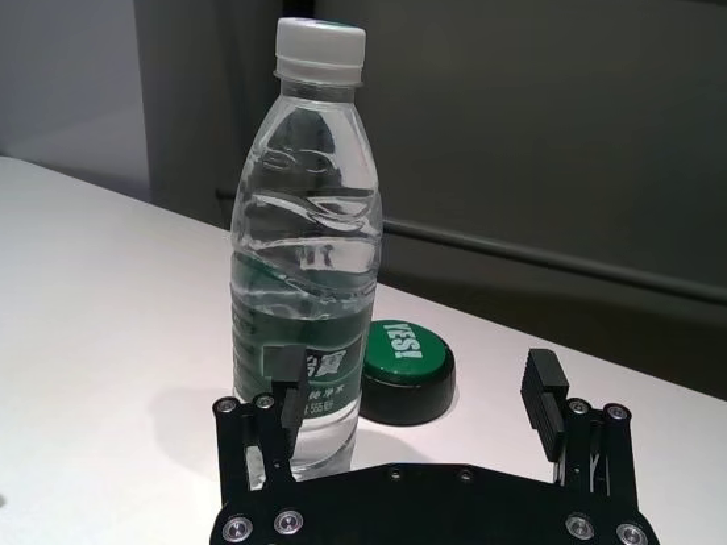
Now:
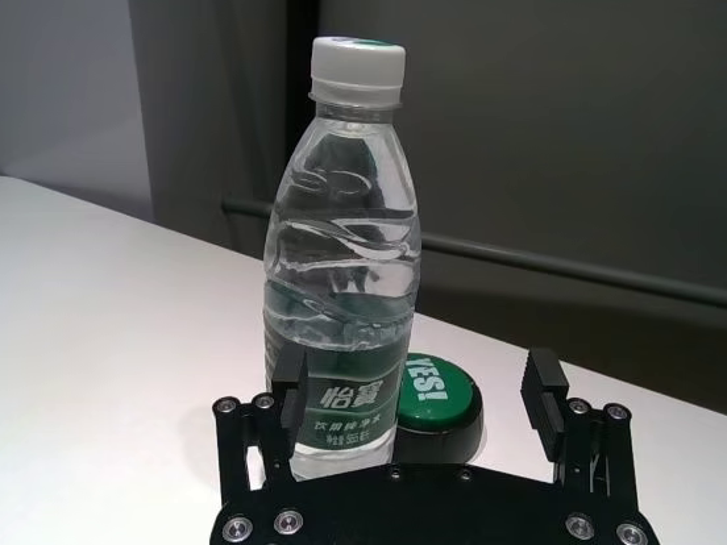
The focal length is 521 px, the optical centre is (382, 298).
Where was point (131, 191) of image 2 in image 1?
[130, 173]
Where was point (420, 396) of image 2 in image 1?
[397, 355]
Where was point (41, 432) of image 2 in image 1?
[48, 380]
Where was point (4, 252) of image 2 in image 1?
[9, 225]
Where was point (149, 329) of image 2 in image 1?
[147, 297]
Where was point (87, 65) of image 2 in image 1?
[91, 51]
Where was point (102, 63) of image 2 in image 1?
[105, 50]
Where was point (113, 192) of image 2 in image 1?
[113, 174]
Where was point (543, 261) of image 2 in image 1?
[522, 251]
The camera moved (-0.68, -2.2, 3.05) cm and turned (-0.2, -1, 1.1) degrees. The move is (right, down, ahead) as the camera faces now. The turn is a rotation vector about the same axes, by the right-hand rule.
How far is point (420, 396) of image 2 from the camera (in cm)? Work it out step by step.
In image 1: (397, 355)
Lens distortion: small
With the camera's turn undone = (397, 355) rotated by (0.2, 1, -1.1) degrees = (407, 353)
Disparity in y = 353 - 396 = -43 px
Pixels from centre = 353 - 298 = 55 px
Depth = (focal length * move down - pixels from centre * move ahead) / disparity = (521 * (-2.2) - 55 * 3.05) / (-43) = (-1146.2 - 167.75) / (-43) = -1313.95 / (-43) = 30.6 cm
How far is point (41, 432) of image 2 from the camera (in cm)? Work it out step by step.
In image 1: (48, 380)
Lens distortion: small
With the camera's turn undone = (48, 380) rotated by (0.2, 1, -1.1) degrees = (62, 383)
Disparity in y = 383 - 432 = -49 px
Pixels from centre = 383 - 298 = 85 px
Depth = (focal length * move down - pixels from centre * move ahead) / disparity = (521 * (-2.2) - 85 * 3.05) / (-49) = (-1146.2 - 259.25) / (-49) = -1405.45 / (-49) = 28.7 cm
